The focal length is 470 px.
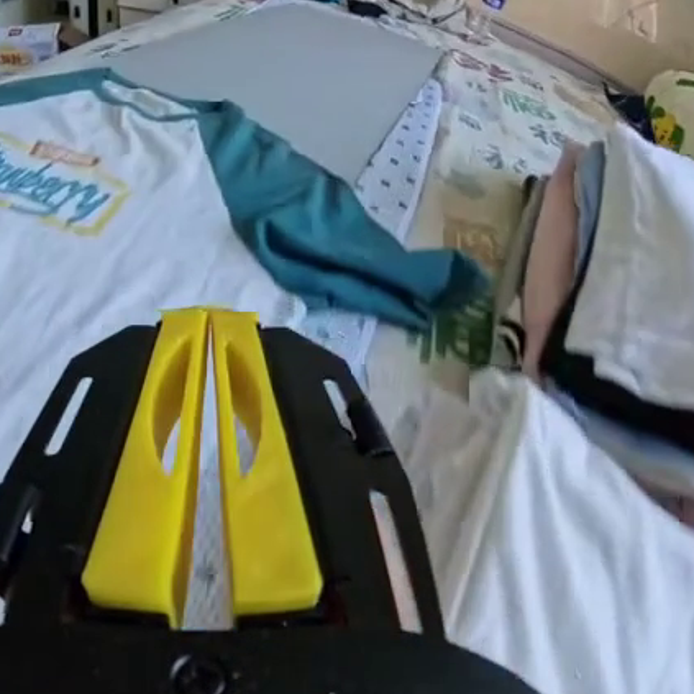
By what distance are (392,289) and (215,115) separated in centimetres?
34.1

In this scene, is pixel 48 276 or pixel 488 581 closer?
pixel 488 581

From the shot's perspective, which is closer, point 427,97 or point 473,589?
point 473,589

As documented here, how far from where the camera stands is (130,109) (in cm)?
52.3

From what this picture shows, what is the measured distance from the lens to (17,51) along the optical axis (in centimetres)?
144.7

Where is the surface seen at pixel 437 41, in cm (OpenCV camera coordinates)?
(34.2, -95.0, 132.6)

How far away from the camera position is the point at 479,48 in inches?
57.94

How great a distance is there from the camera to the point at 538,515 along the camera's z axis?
23.6 cm

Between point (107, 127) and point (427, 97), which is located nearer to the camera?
point (107, 127)

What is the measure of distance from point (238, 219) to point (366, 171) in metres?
0.230

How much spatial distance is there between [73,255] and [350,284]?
0.813 feet

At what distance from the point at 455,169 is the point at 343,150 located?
0.183 metres

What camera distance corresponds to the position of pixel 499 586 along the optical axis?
214 millimetres

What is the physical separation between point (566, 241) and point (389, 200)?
0.212 m

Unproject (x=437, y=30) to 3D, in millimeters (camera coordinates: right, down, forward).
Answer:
(388, -1104, 1470)

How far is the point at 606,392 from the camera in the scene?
0.346 meters

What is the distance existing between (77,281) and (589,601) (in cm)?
41.2

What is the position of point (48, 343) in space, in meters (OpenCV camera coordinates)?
(-0.214, -0.001, 0.290)

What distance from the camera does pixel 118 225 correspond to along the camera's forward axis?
38.5 centimetres

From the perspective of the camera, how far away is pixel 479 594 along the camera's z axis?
0.210m

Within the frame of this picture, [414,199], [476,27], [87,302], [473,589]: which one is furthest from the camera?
[476,27]

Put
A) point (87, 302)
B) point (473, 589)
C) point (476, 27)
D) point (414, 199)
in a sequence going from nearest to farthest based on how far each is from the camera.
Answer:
1. point (473, 589)
2. point (87, 302)
3. point (414, 199)
4. point (476, 27)

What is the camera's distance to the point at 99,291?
0.334 meters
